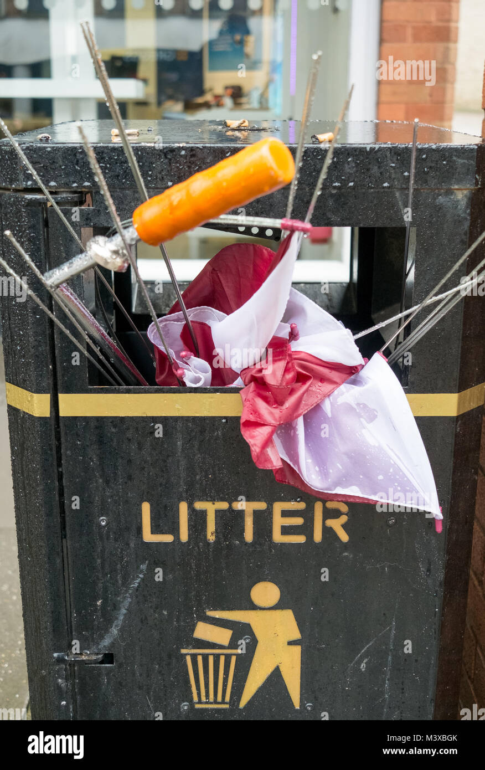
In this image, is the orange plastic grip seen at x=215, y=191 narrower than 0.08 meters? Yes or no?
Yes
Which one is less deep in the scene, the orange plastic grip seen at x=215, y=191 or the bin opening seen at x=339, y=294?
Should be the orange plastic grip.
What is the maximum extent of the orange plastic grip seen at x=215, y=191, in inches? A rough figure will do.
Approximately 6 inches.
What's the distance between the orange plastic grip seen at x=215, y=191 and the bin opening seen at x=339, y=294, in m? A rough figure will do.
About 0.66 meters apart.
